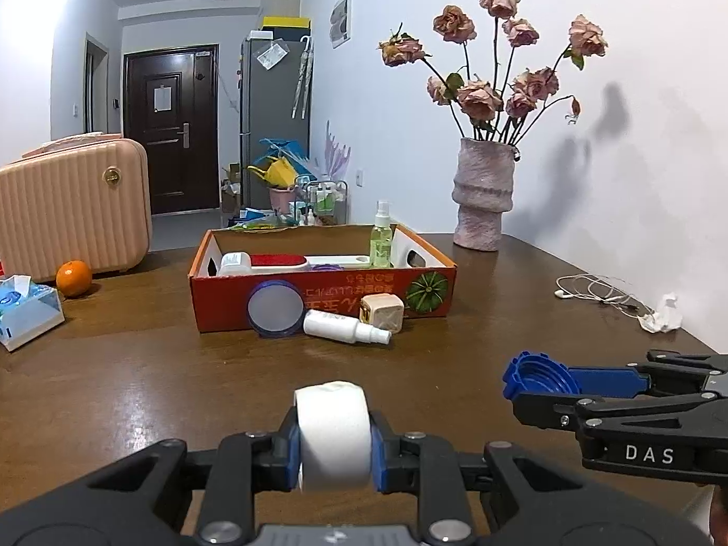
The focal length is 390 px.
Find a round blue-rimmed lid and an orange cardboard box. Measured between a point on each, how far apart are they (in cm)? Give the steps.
Round blue-rimmed lid: at (275, 307), depth ≈ 43.2 cm
Orange cardboard box: at (322, 295), depth ≈ 45.5 cm
Gap across the image ≈ 5.3 cm
Depth gap = 45.5 − 43.2 = 2.3 cm
Straight-line distance = √(gap across the image² + depth gap²) = √(5.3² + 2.3²) = 5.8 cm
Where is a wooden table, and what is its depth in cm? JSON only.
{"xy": [76, 391], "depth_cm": 33.3}
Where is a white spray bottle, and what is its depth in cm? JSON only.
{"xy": [343, 328], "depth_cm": 42.9}
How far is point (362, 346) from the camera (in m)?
0.438
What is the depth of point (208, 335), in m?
0.446
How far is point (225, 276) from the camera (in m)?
0.421
